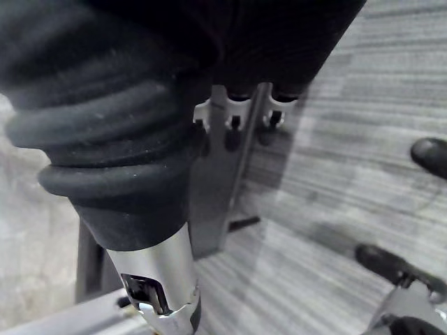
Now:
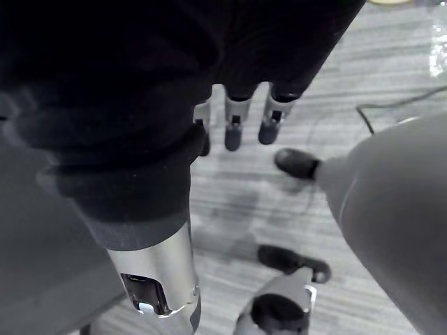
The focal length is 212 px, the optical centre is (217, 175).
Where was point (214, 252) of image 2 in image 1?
[303, 235]
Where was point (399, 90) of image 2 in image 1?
out of view
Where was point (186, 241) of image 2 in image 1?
on the gripper
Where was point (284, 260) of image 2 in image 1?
[393, 268]
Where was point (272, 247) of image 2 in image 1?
[379, 248]
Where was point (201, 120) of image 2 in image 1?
on the gripper
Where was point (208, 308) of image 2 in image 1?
[286, 284]
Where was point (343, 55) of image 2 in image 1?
out of view
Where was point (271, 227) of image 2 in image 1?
[383, 227]
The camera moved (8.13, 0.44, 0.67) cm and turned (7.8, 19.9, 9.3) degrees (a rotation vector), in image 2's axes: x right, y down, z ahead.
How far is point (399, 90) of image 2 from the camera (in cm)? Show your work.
In image 1: out of view, so can't triangulate
Estimated depth ≈ 51.9 cm
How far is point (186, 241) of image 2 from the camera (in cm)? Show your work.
In image 1: it moves with the camera, so can't triangulate
Estimated depth ≈ 8.1 cm
